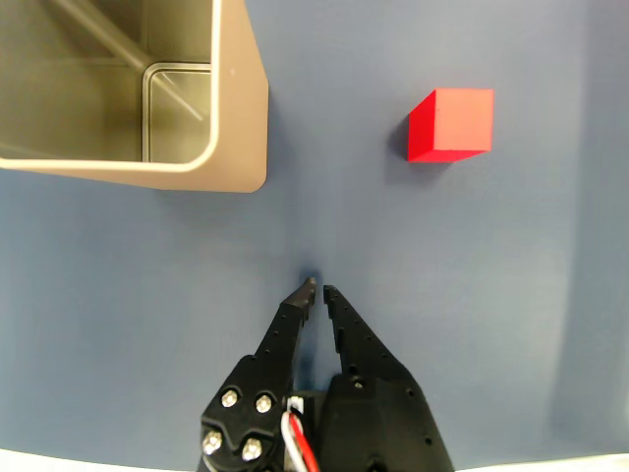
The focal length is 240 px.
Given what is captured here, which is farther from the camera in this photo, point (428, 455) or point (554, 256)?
point (554, 256)

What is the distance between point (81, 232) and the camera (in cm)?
16.0

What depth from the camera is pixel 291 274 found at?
0.527ft

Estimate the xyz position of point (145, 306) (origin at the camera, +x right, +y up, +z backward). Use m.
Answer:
(-0.109, -0.047, -0.163)

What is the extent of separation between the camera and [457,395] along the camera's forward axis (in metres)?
0.163

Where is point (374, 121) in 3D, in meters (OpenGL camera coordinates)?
(0.043, 0.073, -0.154)

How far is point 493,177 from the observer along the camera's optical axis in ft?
0.506

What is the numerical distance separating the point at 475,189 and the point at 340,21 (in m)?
0.136

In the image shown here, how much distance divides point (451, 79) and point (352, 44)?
66 millimetres

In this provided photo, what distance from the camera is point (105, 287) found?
162mm

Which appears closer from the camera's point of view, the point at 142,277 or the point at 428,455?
the point at 428,455

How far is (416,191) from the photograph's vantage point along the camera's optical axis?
0.511ft

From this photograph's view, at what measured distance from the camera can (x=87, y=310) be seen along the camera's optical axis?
164 mm

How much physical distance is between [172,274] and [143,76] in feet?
0.422

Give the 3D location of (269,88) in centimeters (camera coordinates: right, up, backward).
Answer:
(-2.4, 9.3, -15.3)

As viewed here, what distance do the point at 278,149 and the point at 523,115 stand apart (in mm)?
157

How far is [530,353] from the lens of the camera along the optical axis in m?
0.160

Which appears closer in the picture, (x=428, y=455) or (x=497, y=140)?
(x=428, y=455)

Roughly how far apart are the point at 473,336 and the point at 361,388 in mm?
125

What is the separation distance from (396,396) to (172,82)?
0.204 m

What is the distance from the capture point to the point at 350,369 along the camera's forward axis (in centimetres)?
8.8
